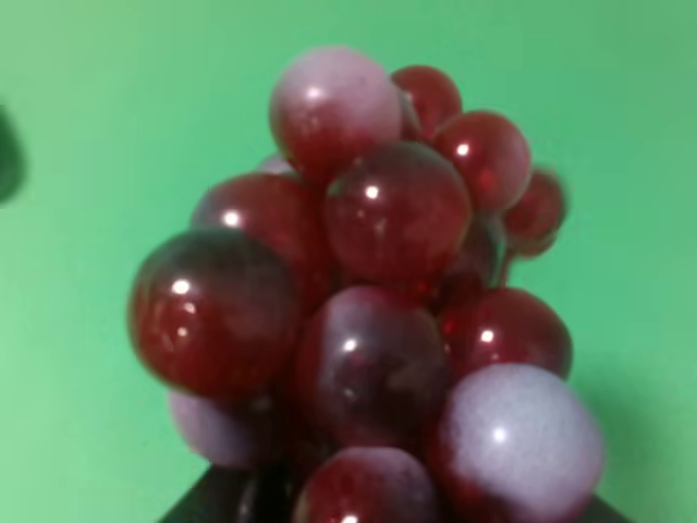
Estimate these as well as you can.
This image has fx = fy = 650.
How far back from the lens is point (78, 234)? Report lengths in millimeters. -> 323 mm.
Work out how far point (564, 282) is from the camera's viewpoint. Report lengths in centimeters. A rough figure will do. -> 31 cm.
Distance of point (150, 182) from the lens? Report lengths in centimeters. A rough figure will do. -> 33 cm.
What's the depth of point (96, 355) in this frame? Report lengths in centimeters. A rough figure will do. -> 31 cm.
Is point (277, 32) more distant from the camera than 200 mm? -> Yes.
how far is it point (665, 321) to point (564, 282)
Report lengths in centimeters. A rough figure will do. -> 5 cm.
